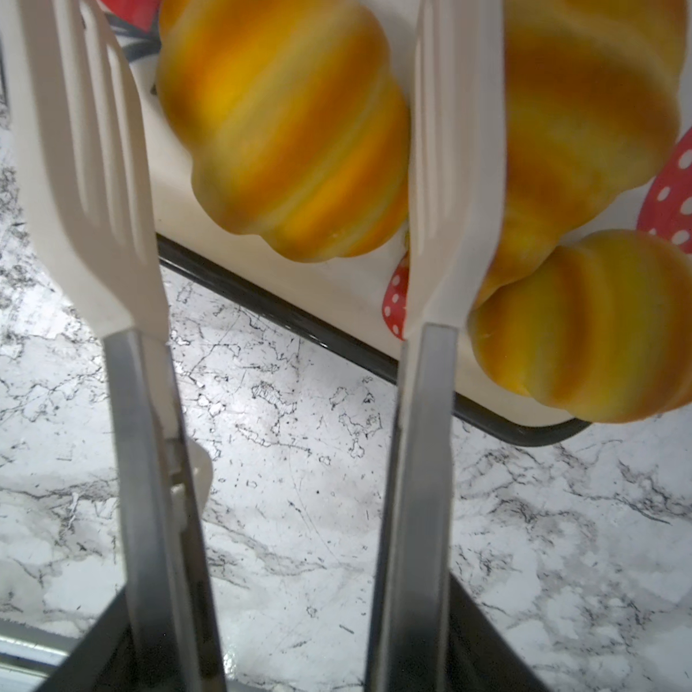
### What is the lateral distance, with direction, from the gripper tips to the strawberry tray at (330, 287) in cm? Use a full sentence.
The lateral offset of the strawberry tray at (330, 287) from the gripper fingertips is 1.5 cm to the right.

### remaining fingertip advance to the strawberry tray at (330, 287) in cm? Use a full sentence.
Looking down the gripper's axis, the fingertips are behind the strawberry tray at (330, 287) by 8.4 cm.

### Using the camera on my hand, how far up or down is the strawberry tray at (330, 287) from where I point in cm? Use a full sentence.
In the gripper's frame, the strawberry tray at (330, 287) sits relative to its pointing line, up or down, at 3.3 cm up.

